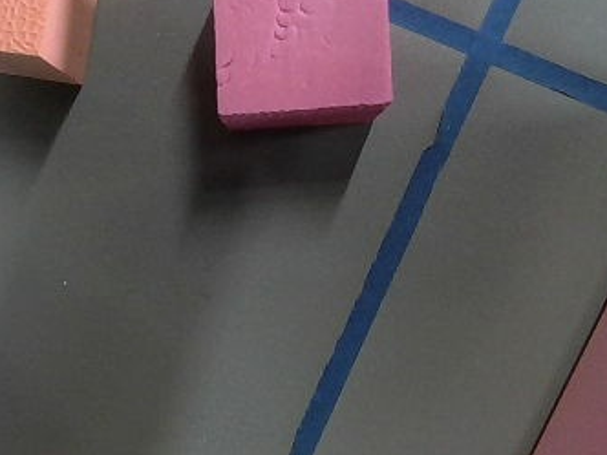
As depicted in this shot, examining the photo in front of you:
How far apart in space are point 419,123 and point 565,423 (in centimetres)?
12.9

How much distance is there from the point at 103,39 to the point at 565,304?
21.6 cm

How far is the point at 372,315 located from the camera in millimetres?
349

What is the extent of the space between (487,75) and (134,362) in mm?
185

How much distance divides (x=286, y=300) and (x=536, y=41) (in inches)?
5.67

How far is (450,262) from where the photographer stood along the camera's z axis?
13.74 inches

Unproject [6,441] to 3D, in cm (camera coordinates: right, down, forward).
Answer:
(-12.5, 9.1, 34.7)

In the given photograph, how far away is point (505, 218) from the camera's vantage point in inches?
13.75

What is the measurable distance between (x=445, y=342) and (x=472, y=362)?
14mm

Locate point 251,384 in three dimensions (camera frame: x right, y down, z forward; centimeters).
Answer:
(-2.2, 6.5, 34.8)

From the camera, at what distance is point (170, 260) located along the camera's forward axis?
347mm

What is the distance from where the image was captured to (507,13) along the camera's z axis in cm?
34.8

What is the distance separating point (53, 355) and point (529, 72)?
22.6 cm

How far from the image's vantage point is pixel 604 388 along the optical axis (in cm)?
31.2

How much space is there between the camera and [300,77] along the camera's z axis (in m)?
0.290

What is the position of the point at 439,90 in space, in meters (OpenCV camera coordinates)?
(0.054, -0.055, 0.348)

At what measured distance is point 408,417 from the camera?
1.148 feet

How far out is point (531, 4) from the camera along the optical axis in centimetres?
34.8
